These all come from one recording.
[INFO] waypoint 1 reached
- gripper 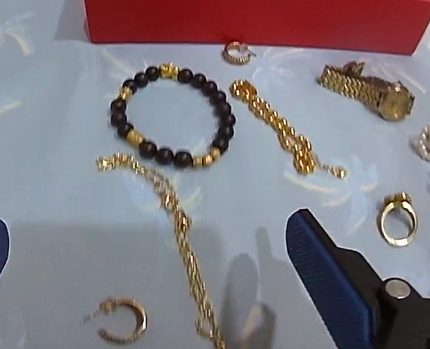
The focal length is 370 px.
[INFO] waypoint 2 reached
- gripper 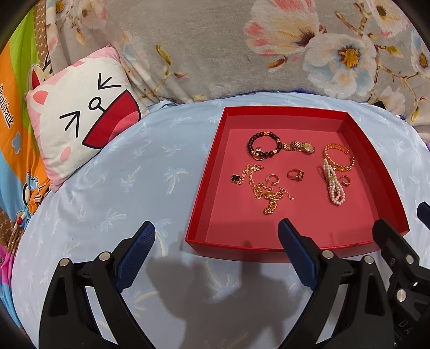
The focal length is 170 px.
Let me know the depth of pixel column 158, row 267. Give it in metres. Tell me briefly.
It's 0.154 m away.

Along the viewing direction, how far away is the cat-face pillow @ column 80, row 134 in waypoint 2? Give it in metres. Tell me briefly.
The camera is 0.297 m from the cat-face pillow @ column 80, row 134 in waypoint 2.

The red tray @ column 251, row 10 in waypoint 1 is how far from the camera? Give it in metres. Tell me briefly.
Approximately 0.199 m.

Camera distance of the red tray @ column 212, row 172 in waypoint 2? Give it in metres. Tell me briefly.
0.200 m.

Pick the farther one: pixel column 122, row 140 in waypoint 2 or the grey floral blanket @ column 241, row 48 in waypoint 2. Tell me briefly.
Pixel column 122, row 140 in waypoint 2, it's more distant.

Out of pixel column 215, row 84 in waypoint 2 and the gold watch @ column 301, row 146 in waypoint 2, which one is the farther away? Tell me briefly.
Pixel column 215, row 84 in waypoint 2, by depth.

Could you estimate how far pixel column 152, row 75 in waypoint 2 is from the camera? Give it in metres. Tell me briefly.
Roughly 0.406 m from the viewpoint.

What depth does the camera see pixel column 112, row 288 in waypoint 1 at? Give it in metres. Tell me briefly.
It's about 0.129 m away.

